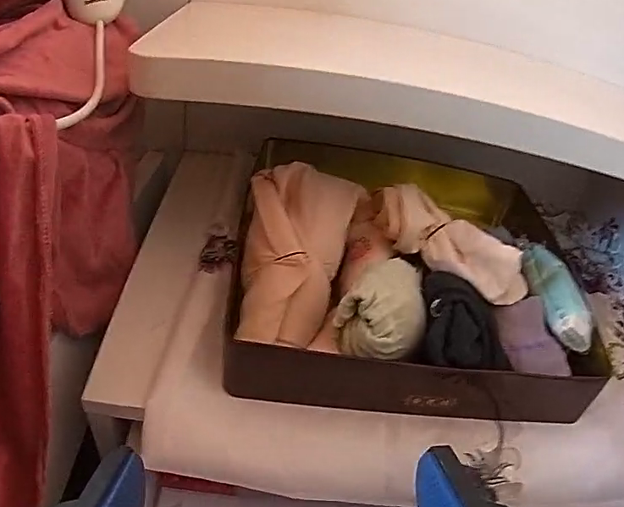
### Looking at this photo, what's the depth of the dark brown box located at (410,396)? Measure in cm. Digits only.
31.7

### how far away is the peach garment located at (291,256) from the camera in this shot
Measure in cm. Digits only.
33.5

### Let me know the depth of the folded pale sheet located at (291,434). Measure in cm. Digits only.
31.2

### Estimate depth: the nightstand located at (376,79). Measure in cm. Digits only.
31.7

### Depth of the surface at (621,259) from the viewer? Measure in cm. Digits only.
52.1

### The black roll located at (461,328) is how far from the camera? Measure in cm. Digits only.
30.8

### Which one is farther, camera-wise: the surface at (160,320) or the surface at (312,383)?
surface at (160,320)

